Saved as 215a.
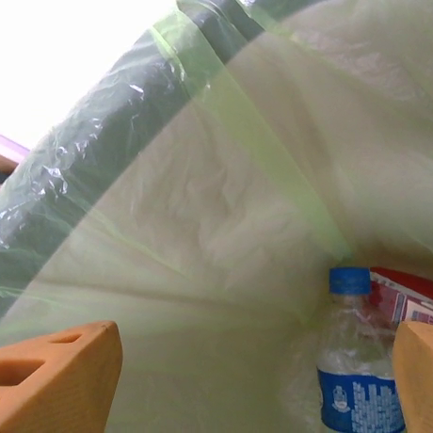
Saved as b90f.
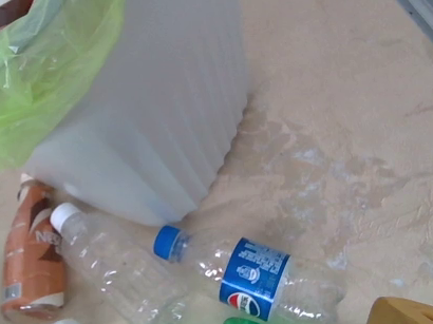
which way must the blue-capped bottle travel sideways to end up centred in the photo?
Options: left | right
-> left
